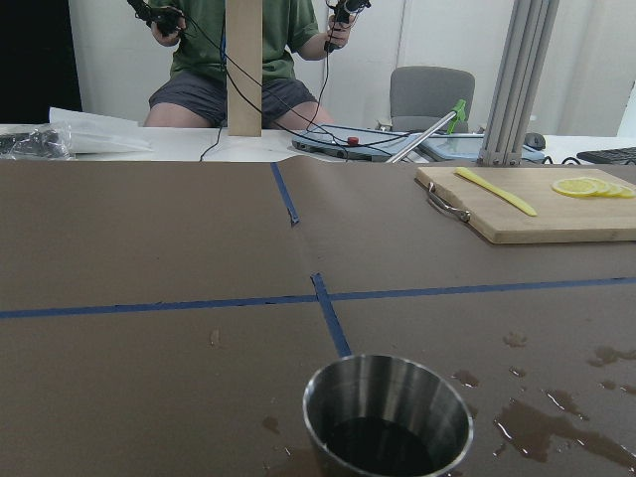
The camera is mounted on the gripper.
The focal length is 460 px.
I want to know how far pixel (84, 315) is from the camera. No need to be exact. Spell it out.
thirty-five centimetres

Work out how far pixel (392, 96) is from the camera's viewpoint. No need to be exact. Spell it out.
two hundred thirty-seven centimetres

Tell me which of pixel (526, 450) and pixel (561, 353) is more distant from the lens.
pixel (561, 353)

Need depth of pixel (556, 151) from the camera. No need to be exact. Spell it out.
one hundred thirty-nine centimetres

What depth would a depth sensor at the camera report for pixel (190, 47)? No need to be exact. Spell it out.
one hundred sixty-one centimetres

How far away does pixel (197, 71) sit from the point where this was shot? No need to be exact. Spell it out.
one hundred fifty-nine centimetres

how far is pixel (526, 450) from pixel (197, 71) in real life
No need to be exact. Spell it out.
one hundred sixty centimetres

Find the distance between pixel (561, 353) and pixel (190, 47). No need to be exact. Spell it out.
one hundred sixty centimetres

